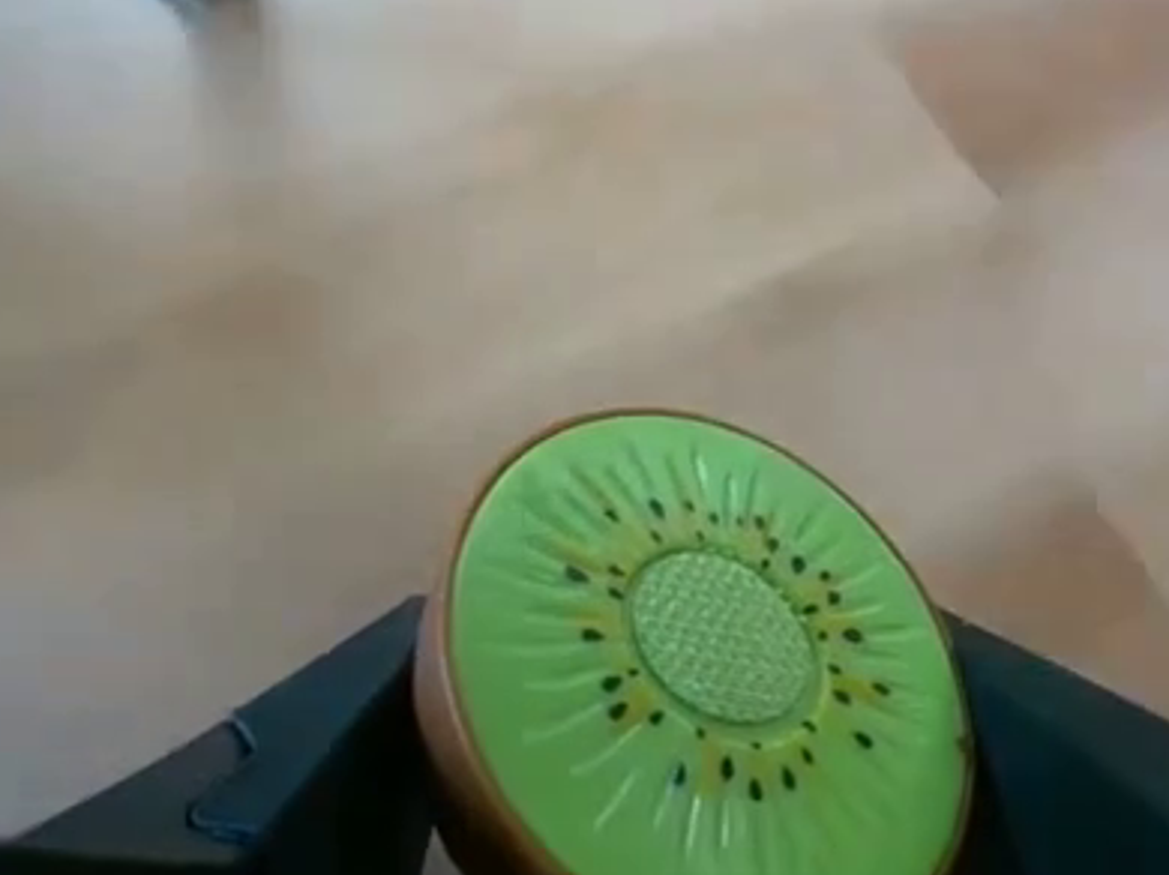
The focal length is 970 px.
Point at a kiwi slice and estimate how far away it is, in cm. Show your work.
Location: (693, 690)
Edges: (439, 592), (962, 810)
Apparent span = √((962 - 439)² + (810 - 592)²) = 567 px
Actual span ≈ 4.6 cm
Depth = focal length × actual span / apparent span = 970 × 4.6 / 567 = 7.9 cm
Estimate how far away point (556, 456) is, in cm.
8.6
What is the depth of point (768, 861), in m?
0.070
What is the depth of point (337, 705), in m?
0.077
